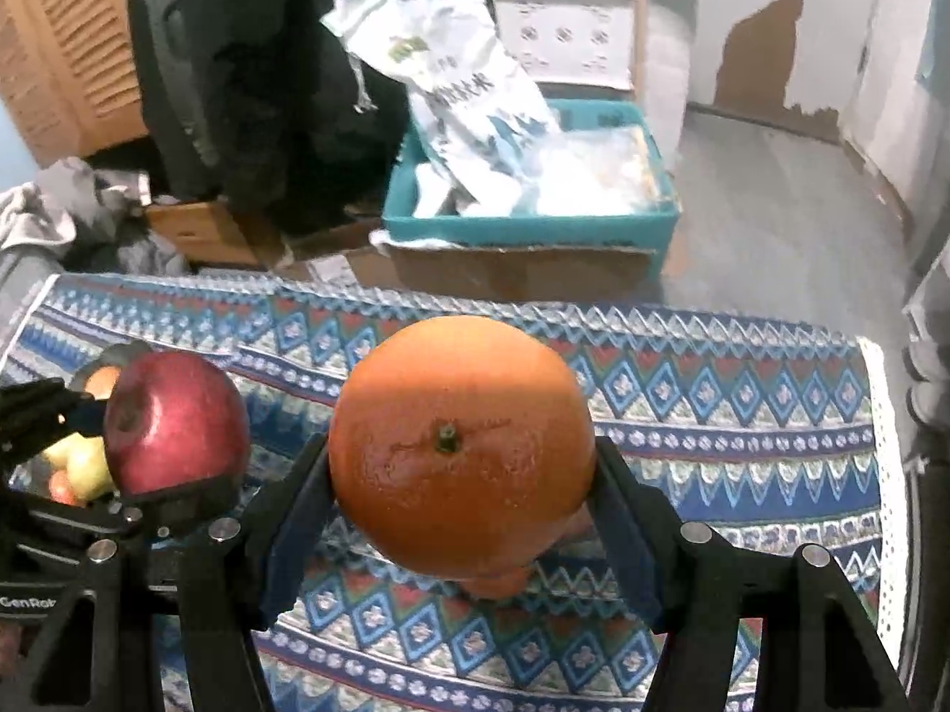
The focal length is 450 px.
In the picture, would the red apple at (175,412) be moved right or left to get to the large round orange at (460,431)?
right
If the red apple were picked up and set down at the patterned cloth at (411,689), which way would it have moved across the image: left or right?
right
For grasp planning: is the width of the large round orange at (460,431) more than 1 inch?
yes
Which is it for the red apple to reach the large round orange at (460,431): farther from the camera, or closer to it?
closer
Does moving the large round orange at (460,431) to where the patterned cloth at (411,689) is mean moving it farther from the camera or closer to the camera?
farther
